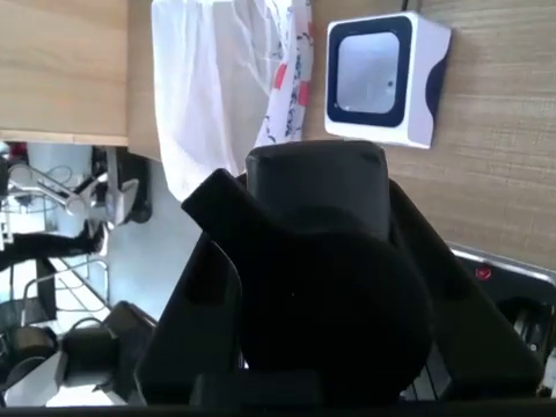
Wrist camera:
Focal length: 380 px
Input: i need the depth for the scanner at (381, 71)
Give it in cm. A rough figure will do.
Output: 33cm
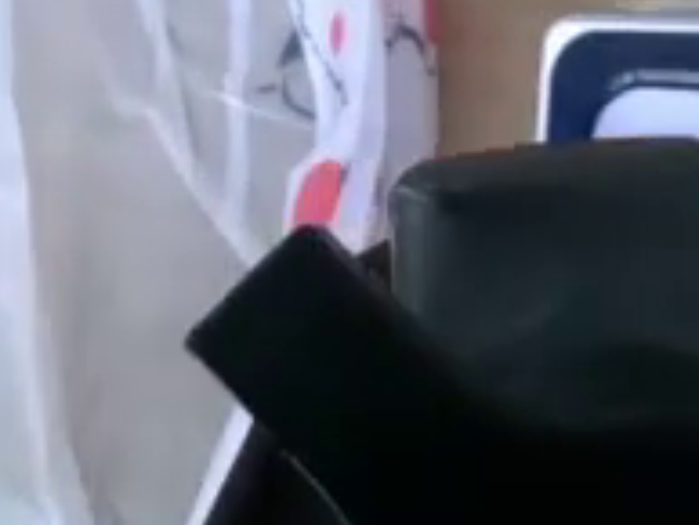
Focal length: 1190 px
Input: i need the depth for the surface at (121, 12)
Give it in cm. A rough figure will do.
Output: 44cm
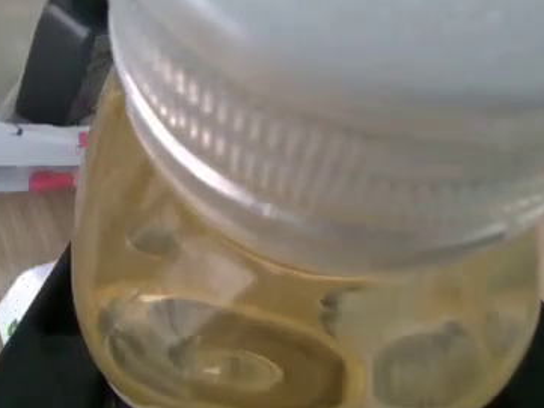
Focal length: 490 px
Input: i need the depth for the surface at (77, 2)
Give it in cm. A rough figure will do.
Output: 27cm
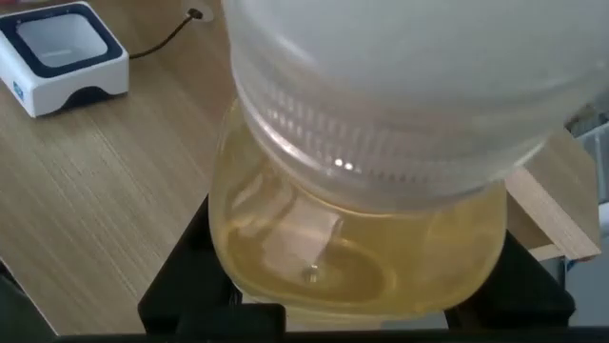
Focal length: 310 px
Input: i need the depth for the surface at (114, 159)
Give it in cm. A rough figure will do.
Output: 38cm
